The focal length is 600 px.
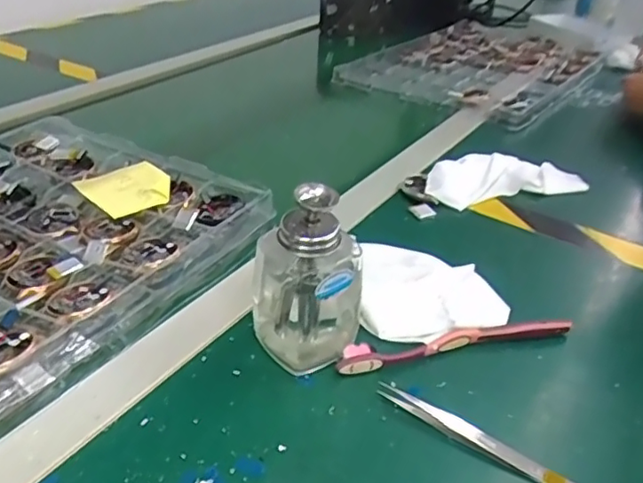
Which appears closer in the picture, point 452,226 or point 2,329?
point 2,329

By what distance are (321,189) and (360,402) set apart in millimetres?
138

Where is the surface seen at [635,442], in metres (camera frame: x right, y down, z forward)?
(0.195, 0.125, 0.371)

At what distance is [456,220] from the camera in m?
0.589

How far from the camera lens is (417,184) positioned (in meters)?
0.617

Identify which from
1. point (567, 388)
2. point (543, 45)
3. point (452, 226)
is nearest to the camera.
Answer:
point (567, 388)

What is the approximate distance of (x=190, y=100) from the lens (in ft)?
3.027

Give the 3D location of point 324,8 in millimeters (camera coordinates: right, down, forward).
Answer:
(6, -426, 1101)

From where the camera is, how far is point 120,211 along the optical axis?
51.6 cm

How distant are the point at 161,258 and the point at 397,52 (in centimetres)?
67.8

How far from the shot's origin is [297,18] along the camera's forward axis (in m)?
1.125

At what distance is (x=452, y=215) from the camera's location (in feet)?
1.935

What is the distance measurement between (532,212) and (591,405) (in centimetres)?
24.1

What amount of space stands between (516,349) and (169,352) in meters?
0.247

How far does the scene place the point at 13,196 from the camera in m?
0.547

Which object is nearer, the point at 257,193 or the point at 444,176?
the point at 257,193

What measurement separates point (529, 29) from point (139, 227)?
37.51 inches

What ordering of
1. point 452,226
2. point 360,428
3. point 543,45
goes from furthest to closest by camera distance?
1. point 543,45
2. point 452,226
3. point 360,428

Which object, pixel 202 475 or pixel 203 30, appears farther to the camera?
pixel 203 30

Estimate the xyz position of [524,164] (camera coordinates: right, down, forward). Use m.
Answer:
(0.218, -0.083, 0.643)

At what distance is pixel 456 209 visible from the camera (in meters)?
0.589

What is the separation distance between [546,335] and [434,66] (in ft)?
2.050

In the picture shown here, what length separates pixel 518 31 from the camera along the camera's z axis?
117.7cm
